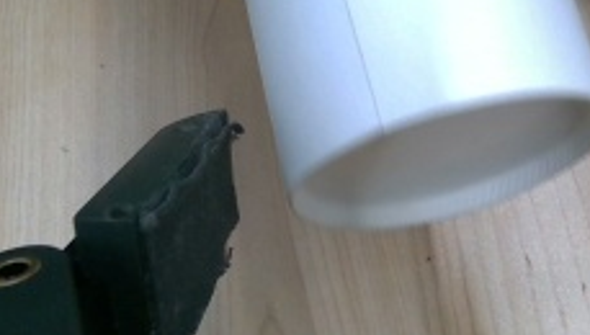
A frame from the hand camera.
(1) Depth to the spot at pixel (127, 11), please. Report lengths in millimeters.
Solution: 225 mm
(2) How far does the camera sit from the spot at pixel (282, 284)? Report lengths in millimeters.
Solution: 178 mm
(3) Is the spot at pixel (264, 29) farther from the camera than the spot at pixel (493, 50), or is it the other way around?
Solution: the spot at pixel (264, 29)
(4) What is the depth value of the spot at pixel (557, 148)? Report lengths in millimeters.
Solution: 86 mm
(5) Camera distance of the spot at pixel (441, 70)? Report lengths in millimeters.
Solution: 83 mm
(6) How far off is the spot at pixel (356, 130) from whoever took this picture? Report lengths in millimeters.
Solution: 87 mm
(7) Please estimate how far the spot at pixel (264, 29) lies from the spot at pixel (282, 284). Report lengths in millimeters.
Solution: 97 mm
